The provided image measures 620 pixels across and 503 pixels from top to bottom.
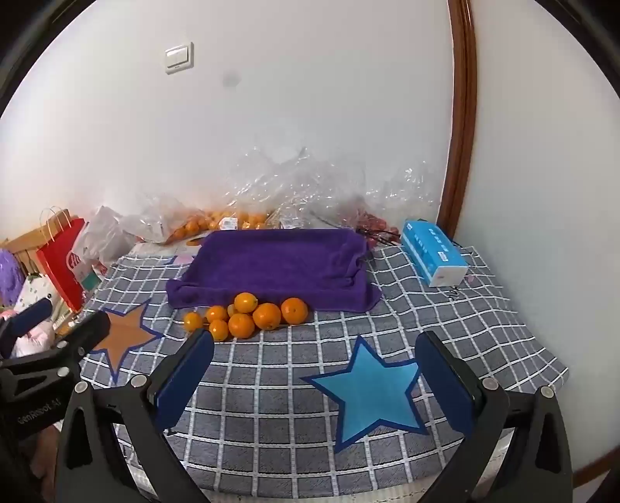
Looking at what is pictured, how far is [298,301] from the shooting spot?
14.27 inches

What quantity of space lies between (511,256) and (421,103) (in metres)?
0.470

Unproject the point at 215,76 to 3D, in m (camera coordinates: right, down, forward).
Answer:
(-0.259, -0.487, 0.439)

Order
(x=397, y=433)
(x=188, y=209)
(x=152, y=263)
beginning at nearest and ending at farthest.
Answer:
(x=397, y=433) < (x=152, y=263) < (x=188, y=209)

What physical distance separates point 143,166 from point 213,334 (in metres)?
0.600

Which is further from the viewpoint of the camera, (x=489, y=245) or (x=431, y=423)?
(x=489, y=245)

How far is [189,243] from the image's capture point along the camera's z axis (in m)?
0.558

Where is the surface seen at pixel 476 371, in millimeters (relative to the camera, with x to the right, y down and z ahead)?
(239, 160, 267)

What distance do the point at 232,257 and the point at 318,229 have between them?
202 millimetres

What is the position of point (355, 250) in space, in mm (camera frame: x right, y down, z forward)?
(79, -25, 458)

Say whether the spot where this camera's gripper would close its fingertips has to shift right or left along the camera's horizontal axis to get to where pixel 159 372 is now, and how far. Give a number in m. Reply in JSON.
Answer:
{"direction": "left", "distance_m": 0.057}

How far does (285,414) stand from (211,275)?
0.312 m

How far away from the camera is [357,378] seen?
28.5 cm

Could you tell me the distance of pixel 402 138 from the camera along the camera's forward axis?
22.51 inches

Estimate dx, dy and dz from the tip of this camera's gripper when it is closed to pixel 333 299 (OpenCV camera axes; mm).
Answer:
(29, 21, 247)

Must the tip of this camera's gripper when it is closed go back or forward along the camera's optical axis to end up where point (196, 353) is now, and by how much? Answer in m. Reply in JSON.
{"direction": "back", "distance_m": 0.044}

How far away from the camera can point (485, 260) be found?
530mm

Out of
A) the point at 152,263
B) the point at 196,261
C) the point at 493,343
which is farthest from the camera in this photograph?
the point at 152,263

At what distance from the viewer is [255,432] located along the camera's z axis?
222 mm

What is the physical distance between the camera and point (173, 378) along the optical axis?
66mm

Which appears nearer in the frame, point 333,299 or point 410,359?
point 410,359

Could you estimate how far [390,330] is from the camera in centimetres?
34.2

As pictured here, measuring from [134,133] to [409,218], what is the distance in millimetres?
852

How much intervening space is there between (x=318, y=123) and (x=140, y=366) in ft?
2.144

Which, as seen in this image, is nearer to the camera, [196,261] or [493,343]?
[493,343]

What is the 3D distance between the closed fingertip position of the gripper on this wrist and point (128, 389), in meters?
0.099

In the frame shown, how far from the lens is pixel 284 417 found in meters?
0.240
